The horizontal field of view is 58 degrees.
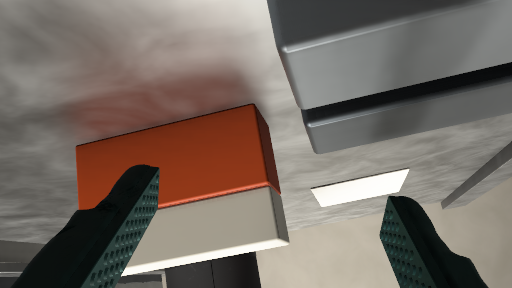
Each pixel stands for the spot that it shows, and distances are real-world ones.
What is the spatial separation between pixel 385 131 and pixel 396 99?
0.022 m

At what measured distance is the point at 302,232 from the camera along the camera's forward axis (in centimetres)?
434.5

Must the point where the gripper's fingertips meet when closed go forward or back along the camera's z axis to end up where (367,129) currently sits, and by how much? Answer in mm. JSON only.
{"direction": "back", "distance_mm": 27}

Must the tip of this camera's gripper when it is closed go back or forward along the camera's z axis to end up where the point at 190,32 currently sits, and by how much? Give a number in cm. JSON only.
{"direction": "forward", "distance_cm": 4.4}

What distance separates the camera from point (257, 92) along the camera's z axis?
288 mm

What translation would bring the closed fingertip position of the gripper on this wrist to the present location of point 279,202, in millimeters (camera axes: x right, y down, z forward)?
(10, 19, 145)

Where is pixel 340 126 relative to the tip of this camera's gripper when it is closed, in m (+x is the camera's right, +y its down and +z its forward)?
(0.019, -0.026, -0.034)

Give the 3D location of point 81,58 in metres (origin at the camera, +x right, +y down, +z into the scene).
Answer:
(-0.082, -0.040, 0.217)

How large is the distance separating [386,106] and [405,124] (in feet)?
0.065

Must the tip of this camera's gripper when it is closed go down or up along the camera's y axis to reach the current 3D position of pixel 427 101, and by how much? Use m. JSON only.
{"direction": "up", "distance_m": 0.032}

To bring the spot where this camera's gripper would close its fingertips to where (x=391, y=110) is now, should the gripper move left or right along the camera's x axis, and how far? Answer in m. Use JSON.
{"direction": "right", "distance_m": 0.032}

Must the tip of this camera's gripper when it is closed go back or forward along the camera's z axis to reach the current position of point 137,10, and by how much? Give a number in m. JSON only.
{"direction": "forward", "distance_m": 0.022}

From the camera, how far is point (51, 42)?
0.200 m

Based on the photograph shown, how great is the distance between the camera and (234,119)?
30.1cm

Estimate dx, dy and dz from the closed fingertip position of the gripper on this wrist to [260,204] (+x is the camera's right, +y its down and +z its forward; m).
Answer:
(-0.003, 0.016, 0.118)

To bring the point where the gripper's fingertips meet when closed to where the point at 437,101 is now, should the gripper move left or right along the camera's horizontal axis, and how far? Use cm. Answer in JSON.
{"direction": "right", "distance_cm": 4.4}

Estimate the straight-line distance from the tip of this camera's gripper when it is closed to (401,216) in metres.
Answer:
0.045

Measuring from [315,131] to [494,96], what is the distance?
5.1 centimetres

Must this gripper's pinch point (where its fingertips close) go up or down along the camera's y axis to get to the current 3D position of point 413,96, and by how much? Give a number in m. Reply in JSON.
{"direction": "up", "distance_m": 0.034}

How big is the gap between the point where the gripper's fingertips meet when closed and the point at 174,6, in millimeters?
90
